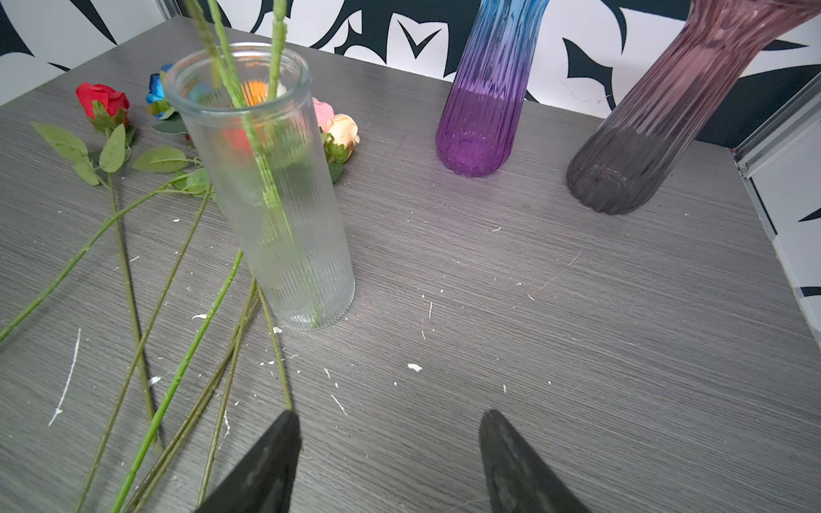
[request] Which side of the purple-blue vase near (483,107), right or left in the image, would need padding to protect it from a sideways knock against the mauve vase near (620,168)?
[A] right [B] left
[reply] A
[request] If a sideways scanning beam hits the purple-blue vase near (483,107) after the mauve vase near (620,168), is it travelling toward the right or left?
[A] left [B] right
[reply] A
